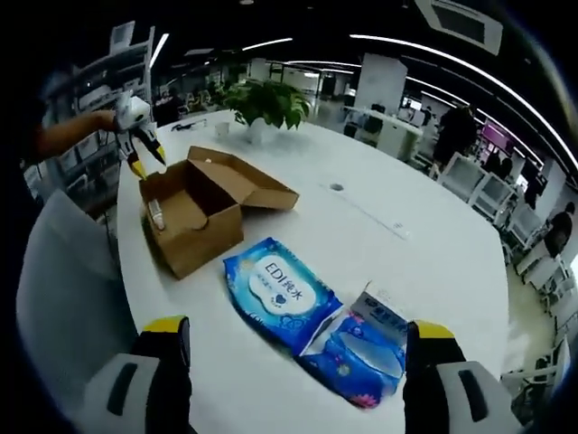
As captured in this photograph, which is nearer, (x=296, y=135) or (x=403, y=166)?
(x=403, y=166)

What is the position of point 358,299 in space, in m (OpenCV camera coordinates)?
(0.089, 0.100, 0.261)

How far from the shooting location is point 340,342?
0.199 metres

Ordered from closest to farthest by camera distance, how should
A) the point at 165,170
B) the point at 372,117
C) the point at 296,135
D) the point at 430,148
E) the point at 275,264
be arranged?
the point at 275,264 → the point at 165,170 → the point at 296,135 → the point at 430,148 → the point at 372,117

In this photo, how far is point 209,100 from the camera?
453.8 centimetres

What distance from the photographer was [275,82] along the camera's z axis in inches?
23.21

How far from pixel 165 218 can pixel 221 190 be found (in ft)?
0.612

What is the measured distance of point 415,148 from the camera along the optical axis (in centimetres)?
237.2

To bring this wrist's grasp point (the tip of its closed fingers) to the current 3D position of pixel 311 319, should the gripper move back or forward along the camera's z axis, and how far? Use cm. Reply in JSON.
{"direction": "forward", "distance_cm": 10.9}

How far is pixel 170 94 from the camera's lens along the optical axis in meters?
3.607

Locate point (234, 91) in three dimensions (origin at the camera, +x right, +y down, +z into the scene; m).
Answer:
(-0.261, -0.579, 0.599)

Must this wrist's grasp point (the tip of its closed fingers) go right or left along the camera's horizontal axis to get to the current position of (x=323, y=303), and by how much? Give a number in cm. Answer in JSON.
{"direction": "right", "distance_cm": 2.5}

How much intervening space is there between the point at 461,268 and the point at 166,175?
832 mm

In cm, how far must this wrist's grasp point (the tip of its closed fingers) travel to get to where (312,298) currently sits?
13.9

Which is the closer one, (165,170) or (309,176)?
(165,170)

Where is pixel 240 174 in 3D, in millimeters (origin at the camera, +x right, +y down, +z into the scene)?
(-167, -171, 526)

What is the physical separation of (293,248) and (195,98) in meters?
6.553

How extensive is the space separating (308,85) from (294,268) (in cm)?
666.4

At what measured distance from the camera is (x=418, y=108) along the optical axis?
3964mm

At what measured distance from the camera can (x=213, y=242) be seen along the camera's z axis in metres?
0.307

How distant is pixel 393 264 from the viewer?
0.365 metres

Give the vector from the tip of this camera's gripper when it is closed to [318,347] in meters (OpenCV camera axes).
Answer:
(0.014, 0.088, 0.079)

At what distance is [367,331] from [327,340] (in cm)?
5.3

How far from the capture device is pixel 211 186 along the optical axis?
36.7 centimetres

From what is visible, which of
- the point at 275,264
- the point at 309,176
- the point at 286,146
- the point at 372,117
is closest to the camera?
the point at 275,264

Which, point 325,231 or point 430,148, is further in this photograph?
point 430,148

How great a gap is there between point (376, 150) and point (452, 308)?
0.879m
